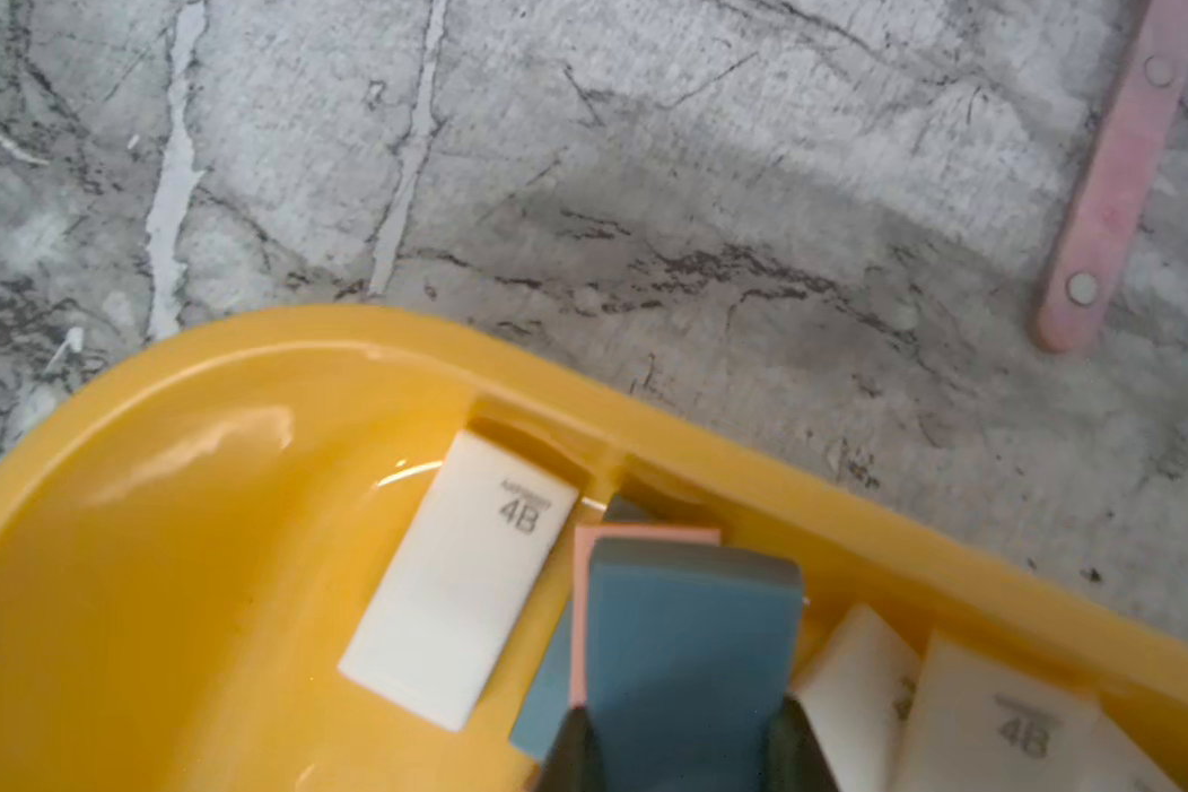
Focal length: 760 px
Q: Let's figure out how wide the white eraser located at <489, 520> is.
A: 1.0 in
Q: How far back from the lens is the white eraser located at <489, 520>?
A: 5.4 in
